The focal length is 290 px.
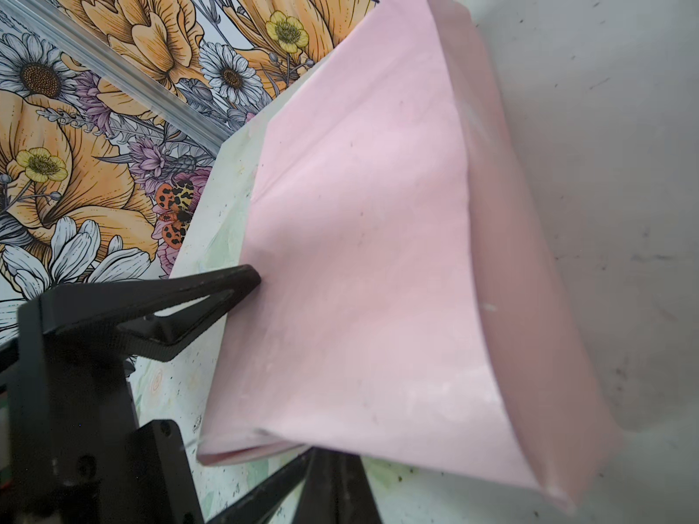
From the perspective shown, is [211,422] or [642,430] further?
[211,422]

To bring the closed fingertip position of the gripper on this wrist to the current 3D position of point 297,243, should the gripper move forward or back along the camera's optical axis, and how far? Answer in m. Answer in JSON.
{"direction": "forward", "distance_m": 0.040}

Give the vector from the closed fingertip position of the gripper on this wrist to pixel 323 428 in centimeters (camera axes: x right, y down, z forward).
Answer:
(-0.1, -1.4, -1.5)

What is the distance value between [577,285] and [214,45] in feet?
1.996

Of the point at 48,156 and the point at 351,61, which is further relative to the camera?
the point at 48,156

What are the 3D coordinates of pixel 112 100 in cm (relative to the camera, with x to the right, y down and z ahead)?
(-48.5, -30.9, 59.2)

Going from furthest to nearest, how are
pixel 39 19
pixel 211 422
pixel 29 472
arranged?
pixel 39 19
pixel 211 422
pixel 29 472

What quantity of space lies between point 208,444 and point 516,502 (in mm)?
121

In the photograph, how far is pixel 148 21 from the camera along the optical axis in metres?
0.493

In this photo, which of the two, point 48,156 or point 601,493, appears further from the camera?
point 48,156

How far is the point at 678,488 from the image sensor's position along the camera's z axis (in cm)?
8.7

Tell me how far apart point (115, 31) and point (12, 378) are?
0.680 metres

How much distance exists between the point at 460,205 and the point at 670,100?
0.122 m

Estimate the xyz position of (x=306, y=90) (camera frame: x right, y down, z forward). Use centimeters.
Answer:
(-2.8, -10.2, 19.1)

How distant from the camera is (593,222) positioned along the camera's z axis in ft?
0.418

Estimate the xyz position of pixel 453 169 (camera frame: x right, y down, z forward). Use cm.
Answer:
(2.8, -2.3, 8.3)

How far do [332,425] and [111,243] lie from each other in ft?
2.311

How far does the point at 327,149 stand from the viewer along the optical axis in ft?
0.478

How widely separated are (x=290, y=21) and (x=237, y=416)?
0.499 m

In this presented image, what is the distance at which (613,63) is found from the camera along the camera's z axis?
0.485 feet

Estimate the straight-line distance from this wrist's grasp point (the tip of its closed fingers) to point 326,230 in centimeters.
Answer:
7.2

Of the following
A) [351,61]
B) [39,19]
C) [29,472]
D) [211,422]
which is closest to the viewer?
[29,472]

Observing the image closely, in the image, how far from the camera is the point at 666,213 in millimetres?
114

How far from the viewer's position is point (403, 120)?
110 mm

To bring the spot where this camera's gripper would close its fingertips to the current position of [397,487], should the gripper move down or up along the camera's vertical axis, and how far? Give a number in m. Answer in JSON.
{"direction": "down", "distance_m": 0.047}

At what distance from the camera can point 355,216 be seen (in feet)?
0.353

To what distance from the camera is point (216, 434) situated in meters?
0.111
